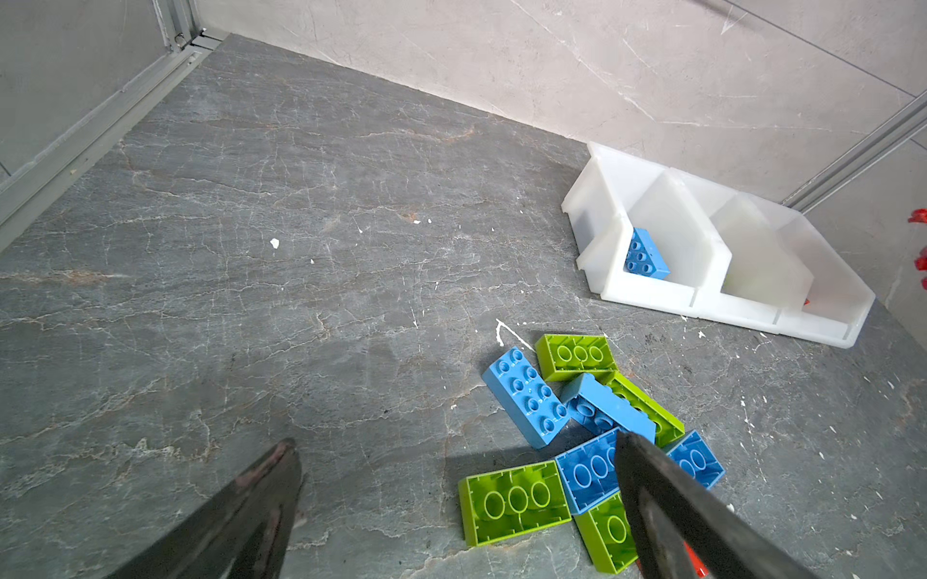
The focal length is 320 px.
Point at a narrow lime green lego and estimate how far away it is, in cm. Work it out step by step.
Pixel: (513, 501)
Edges: (462, 514), (563, 489)
Span in pixels = √((563 - 462)² + (514 - 489)²) = 104 px
Physical span ≈ 6.7 cm
Distance = focal length · physical span / span in pixels = 320 · 6.7 / 104 = 20.6 cm
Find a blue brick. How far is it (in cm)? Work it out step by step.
Pixel: (526, 396)
Edges: (508, 413), (545, 383)
Span in pixels = √((545 - 508)² + (413 - 383)²) = 48 px
Physical span ≈ 3.5 cm
Distance = focal length · physical span / span in pixels = 320 · 3.5 / 48 = 23.3 cm
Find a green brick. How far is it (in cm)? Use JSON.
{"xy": [671, 431], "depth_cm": 25.0}
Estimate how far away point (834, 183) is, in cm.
69.1
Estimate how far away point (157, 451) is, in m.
0.177
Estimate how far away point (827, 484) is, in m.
0.303
